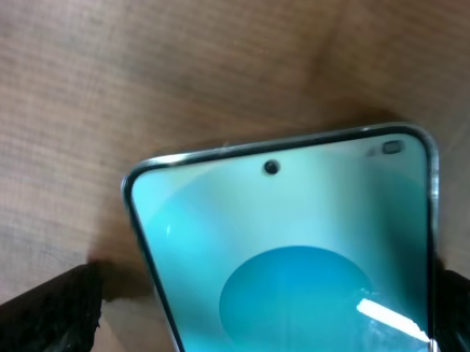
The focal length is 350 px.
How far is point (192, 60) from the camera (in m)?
0.077
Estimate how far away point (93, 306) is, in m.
0.093
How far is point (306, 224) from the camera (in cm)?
8.6
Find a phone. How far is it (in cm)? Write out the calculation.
Pixel: (284, 225)
Edge pixels: (138, 239), (434, 239)
Span in the image = 434 - 138 = 296 px
True span ~ 7.6 cm
Distance = focal length * true span / span in the image = 350 * 7.6 / 296 = 9.0 cm
